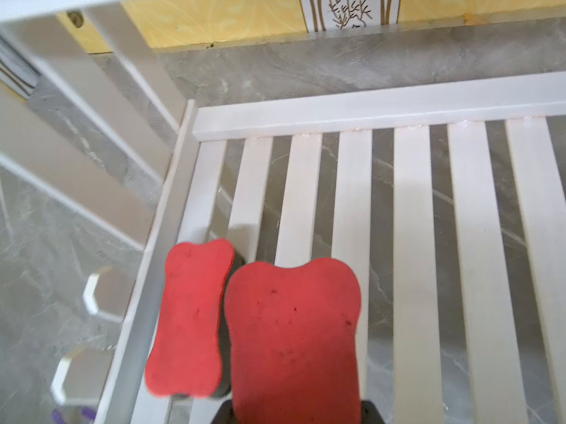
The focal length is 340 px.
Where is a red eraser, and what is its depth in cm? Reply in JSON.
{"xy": [289, 310], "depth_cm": 9.1}
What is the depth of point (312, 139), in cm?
21.3
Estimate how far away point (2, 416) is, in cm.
32.5
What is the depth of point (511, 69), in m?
0.363
